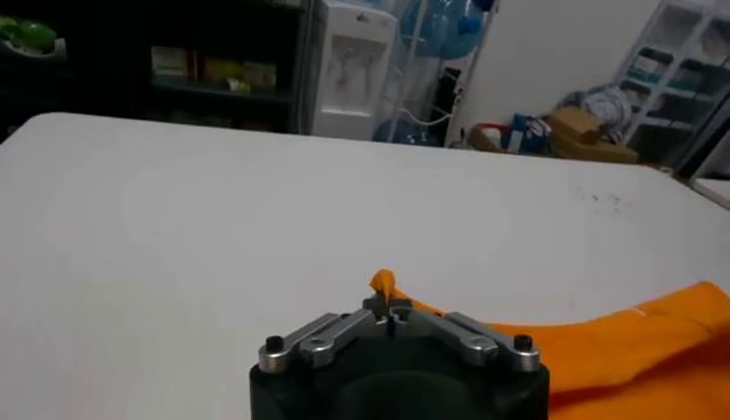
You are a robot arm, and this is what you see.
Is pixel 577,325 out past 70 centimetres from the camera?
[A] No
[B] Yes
A
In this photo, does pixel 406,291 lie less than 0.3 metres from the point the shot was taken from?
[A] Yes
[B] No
B
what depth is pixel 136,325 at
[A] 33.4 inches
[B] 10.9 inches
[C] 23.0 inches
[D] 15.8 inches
B
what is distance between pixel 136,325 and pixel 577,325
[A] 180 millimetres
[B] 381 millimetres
B
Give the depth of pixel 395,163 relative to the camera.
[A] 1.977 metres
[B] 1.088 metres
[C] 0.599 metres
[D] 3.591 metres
C
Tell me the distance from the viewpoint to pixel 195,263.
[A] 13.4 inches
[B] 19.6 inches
A
